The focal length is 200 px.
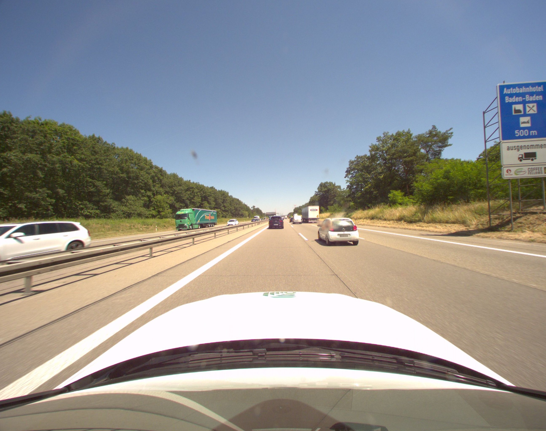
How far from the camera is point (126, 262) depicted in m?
7.40

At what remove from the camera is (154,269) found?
6267mm

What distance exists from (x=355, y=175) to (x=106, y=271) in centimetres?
6451

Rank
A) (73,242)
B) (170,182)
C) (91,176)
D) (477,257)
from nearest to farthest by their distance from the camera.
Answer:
(477,257)
(73,242)
(91,176)
(170,182)

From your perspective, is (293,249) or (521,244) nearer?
(293,249)

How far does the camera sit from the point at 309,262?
6684 mm

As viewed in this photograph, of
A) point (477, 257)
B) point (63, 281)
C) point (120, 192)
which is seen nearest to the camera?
point (63, 281)

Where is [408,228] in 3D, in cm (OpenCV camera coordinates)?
(1360, 146, 2102)

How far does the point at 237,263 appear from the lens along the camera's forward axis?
22.4ft

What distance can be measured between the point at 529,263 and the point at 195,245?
1350 centimetres

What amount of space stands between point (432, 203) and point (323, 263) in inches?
1006

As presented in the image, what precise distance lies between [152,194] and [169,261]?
195ft

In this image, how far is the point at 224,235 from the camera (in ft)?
59.9

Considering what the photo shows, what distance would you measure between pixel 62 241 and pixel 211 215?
134 ft

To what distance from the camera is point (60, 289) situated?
4.61 m

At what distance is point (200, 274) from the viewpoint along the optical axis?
5.66 m

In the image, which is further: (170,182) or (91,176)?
(170,182)

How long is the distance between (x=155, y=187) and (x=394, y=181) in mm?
62330

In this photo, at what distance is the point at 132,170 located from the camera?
4938 cm

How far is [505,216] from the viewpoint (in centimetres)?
1438

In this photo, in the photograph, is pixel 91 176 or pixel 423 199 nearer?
pixel 423 199

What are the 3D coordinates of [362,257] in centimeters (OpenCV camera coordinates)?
(314, 155, 748)

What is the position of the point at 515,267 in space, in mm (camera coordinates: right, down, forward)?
(6635, 1467, 5669)
